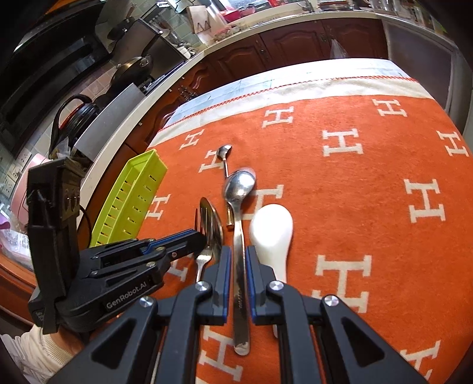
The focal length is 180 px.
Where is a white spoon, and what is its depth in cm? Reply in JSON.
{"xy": [271, 224], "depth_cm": 15.0}
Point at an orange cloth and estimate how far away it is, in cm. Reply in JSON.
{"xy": [348, 203], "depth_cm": 13.8}
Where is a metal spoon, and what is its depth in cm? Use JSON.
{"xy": [239, 184], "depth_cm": 19.7}
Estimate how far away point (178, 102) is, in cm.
67.0
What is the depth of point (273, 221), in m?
0.152
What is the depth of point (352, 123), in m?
0.175
